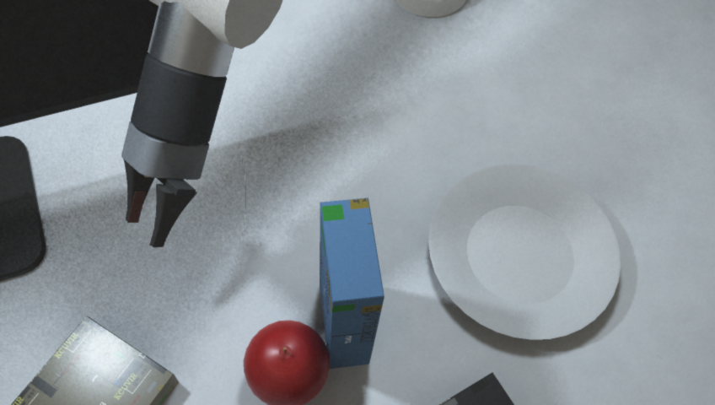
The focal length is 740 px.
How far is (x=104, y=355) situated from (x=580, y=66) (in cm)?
63.6

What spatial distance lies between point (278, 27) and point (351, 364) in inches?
17.12

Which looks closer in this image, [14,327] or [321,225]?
[321,225]

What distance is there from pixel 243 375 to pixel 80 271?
201 millimetres

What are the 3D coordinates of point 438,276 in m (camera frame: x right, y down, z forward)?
(0.081, 0.074, 0.743)

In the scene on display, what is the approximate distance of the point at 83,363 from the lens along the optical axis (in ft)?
2.216

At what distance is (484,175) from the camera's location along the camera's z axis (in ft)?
2.641

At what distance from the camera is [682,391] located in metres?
0.721

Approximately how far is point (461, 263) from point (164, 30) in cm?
38.5

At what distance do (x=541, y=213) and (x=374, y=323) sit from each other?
282 mm

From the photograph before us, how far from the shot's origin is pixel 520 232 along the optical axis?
79.1 centimetres

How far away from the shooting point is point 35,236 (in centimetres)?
75.5

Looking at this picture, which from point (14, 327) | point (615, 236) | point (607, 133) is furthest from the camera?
point (607, 133)

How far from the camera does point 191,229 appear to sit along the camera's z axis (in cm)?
77.8

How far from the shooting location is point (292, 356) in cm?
64.5

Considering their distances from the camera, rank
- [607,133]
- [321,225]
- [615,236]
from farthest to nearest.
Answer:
[607,133] > [615,236] > [321,225]

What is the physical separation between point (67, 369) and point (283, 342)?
0.202 metres

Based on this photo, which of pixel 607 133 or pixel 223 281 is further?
pixel 607 133

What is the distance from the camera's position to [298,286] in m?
0.753

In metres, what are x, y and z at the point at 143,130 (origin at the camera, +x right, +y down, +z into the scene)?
(-0.163, -0.055, 0.562)

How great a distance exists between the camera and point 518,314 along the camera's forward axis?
74.0 cm

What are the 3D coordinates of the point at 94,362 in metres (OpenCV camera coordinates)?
(-0.241, 0.146, 0.676)

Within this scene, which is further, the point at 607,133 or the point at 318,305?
the point at 607,133
